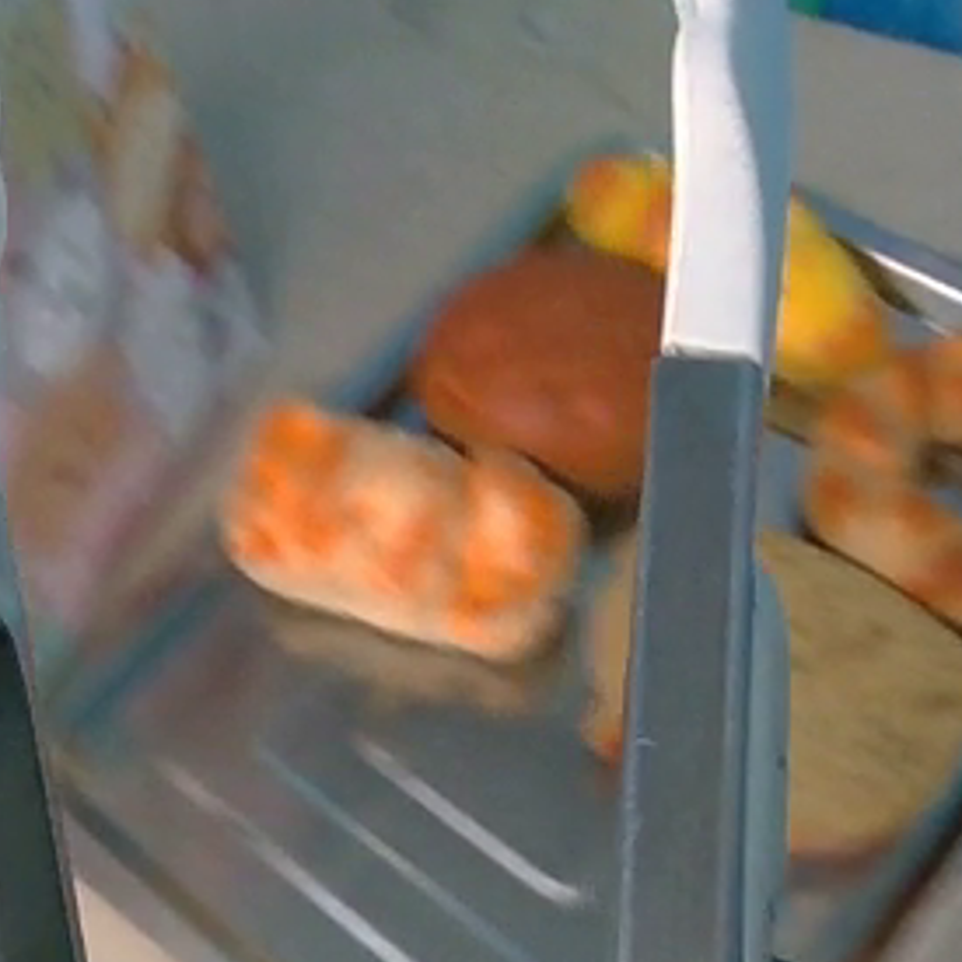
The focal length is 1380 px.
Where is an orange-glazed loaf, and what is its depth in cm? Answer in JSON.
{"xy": [404, 522], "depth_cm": 41.6}
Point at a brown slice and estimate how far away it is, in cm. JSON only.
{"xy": [876, 697], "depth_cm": 39.0}
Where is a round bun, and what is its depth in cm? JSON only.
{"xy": [543, 365], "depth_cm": 43.9}
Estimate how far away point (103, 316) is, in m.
0.39
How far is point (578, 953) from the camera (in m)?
0.39
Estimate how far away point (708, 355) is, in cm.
8.7
